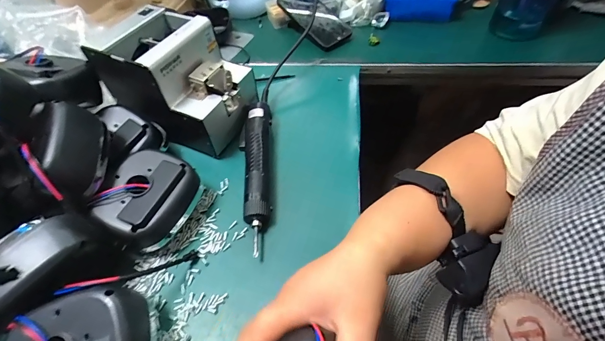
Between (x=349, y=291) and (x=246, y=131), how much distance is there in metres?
0.29

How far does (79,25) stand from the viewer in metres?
0.49

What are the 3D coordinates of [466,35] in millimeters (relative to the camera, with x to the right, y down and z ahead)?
(345, -283, 657)

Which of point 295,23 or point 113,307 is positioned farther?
point 295,23

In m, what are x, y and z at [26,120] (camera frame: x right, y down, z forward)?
(-0.287, -0.052, 0.324)

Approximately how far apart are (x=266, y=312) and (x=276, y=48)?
0.61 meters

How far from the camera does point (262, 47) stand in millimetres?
701

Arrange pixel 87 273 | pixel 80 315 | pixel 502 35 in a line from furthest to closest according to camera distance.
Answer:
pixel 502 35 → pixel 87 273 → pixel 80 315

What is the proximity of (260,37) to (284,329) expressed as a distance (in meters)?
0.64

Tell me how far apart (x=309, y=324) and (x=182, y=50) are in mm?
366

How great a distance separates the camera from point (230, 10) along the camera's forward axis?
0.76 metres

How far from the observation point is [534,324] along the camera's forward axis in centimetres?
21.8

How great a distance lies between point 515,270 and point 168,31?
53.2 cm

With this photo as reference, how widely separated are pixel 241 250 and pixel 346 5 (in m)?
0.58

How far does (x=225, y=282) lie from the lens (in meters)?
0.35

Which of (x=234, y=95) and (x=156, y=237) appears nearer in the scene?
(x=156, y=237)

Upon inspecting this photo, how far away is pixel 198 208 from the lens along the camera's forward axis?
415 millimetres

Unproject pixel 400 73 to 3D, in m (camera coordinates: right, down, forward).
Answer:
(0.190, -0.188, 0.604)

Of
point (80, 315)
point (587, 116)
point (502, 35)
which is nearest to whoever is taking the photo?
point (587, 116)

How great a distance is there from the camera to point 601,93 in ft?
0.65

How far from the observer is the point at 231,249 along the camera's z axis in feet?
1.24

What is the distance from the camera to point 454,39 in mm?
661

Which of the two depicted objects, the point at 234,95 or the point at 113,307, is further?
the point at 234,95
